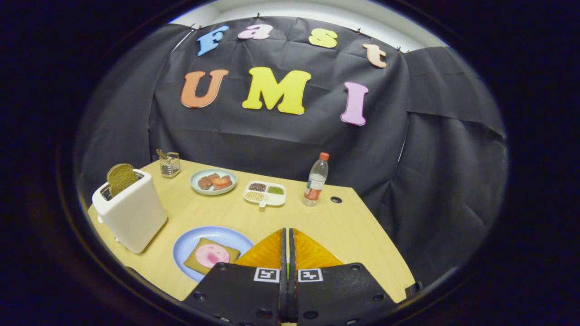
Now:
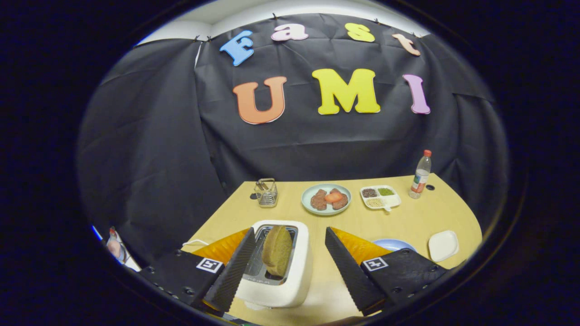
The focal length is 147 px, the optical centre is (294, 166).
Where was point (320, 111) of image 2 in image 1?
[243, 105]
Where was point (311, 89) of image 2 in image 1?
[244, 84]
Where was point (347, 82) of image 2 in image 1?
[278, 81]
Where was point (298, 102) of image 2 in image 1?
[228, 93]
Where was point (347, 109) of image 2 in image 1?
[269, 107]
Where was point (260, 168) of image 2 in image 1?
[182, 147]
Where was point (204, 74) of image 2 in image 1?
[174, 58]
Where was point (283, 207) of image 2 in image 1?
[178, 180]
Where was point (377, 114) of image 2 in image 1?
[299, 116]
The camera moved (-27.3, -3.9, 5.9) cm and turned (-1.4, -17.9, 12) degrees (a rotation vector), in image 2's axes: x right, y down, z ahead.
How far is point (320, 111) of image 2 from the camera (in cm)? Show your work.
Same point in image 1: (243, 105)
Lens distortion: too large to triangulate
Estimated depth ≈ 72.4 cm
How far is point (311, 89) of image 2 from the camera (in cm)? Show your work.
Same point in image 1: (244, 84)
Lens distortion: too large to triangulate
Estimated depth ≈ 67.7 cm
